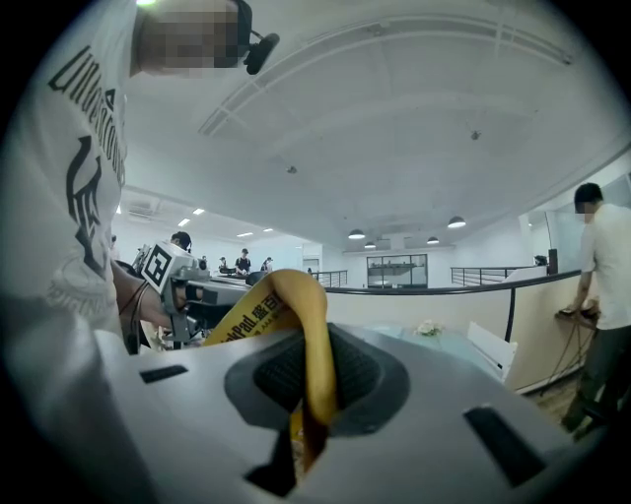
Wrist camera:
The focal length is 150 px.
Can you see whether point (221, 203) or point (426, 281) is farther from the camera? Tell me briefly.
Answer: For point (221, 203) versus point (426, 281), the deeper object is point (426, 281).
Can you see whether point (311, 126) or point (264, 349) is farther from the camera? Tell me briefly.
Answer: For point (311, 126) versus point (264, 349), the deeper object is point (311, 126).
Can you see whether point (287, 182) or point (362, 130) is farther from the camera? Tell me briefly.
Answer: For point (287, 182) versus point (362, 130), the deeper object is point (287, 182).
